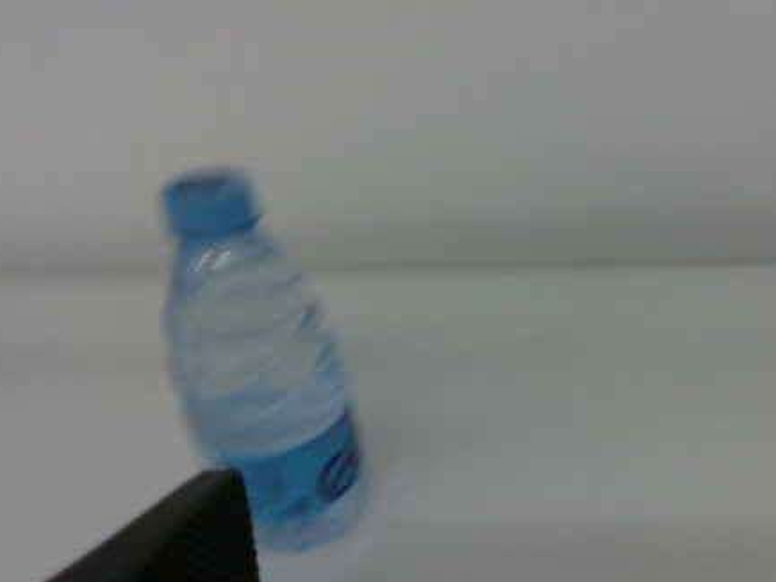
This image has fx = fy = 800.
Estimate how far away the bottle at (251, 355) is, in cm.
32.9
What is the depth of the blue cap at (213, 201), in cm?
28.8
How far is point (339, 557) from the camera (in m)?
0.350
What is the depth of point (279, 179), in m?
0.614
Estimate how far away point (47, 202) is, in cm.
62.3
